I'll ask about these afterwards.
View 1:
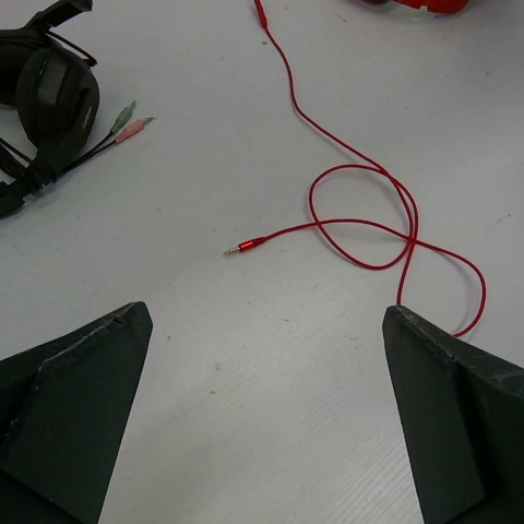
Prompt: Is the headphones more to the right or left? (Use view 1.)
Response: Left.

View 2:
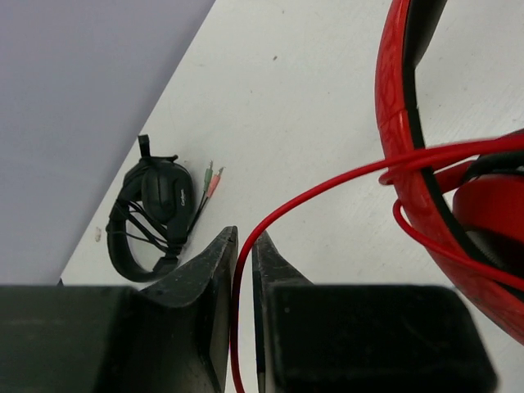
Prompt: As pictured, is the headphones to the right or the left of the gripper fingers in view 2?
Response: Left.

